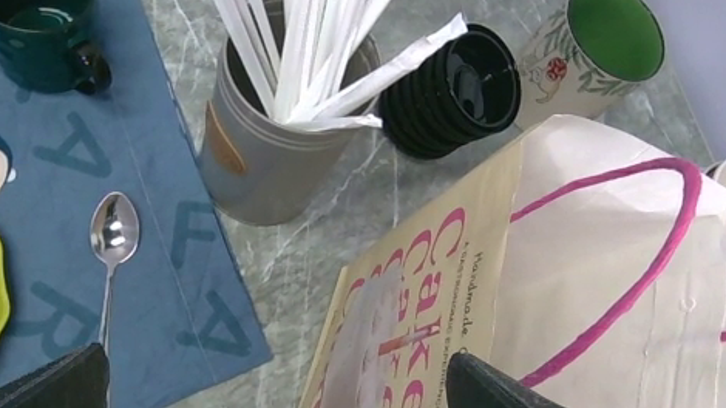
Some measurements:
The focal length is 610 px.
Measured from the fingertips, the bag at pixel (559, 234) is 263 millimetres away.
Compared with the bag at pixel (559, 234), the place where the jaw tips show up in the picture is lower.
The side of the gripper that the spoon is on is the left.
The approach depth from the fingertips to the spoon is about 244 millimetres.
